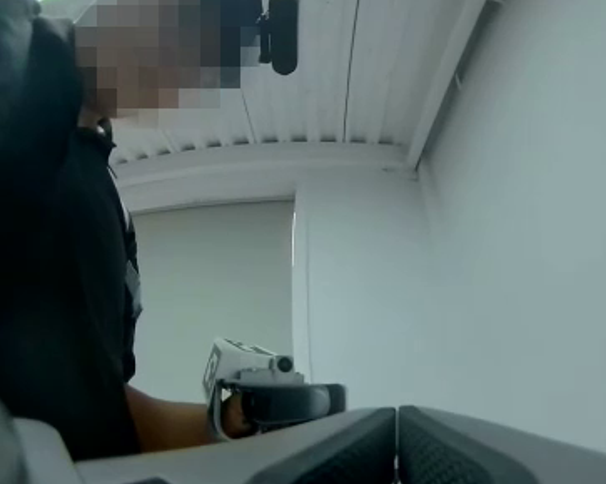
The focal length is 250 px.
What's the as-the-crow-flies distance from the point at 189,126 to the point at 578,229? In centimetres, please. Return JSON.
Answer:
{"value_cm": 238.9}
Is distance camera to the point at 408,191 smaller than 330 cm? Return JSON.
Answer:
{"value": true}
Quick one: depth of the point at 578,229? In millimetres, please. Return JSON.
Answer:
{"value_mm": 494}
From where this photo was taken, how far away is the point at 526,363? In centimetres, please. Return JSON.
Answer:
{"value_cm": 65.8}
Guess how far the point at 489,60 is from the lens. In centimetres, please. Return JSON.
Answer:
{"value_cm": 96.6}
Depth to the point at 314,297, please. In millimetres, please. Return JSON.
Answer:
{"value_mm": 1532}
